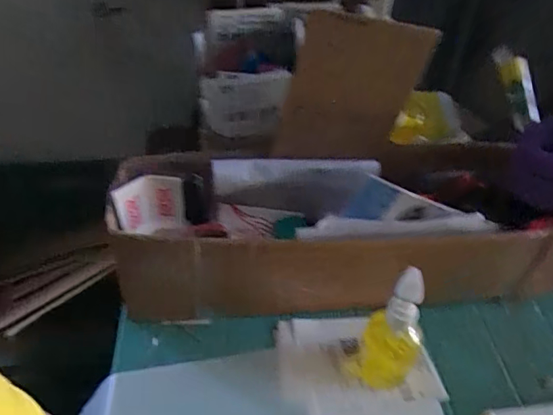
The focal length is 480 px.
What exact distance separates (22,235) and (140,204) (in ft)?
1.81

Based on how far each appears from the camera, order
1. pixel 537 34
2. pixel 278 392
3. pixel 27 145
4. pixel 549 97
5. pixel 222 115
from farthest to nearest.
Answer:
pixel 549 97, pixel 537 34, pixel 27 145, pixel 222 115, pixel 278 392

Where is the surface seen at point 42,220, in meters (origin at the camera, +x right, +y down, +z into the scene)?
(-0.476, 0.027, 0.982)

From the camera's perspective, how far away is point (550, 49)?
1246mm

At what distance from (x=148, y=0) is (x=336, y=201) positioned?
420 millimetres

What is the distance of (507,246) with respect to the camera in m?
0.57

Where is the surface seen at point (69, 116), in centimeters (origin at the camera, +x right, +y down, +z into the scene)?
(-39.0, -17.1, 90.8)

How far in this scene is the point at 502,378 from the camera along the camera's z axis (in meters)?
0.57

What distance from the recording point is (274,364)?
1.866ft

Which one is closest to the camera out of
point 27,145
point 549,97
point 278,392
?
point 278,392

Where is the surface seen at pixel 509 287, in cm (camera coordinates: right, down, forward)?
(30.7, 10.6, 62.9)

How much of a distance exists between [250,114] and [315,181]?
0.12 meters

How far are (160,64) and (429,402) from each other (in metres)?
0.71

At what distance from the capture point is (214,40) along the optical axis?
0.70 m

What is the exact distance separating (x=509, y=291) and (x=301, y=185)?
31.1 centimetres

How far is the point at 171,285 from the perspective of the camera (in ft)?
1.89

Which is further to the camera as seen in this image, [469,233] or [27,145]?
[27,145]

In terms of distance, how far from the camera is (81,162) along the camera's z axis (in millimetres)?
963

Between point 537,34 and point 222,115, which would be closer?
point 222,115

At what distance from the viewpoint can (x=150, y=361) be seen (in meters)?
0.58

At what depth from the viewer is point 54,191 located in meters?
0.97

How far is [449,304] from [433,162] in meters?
0.20

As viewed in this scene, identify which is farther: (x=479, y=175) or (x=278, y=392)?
(x=479, y=175)
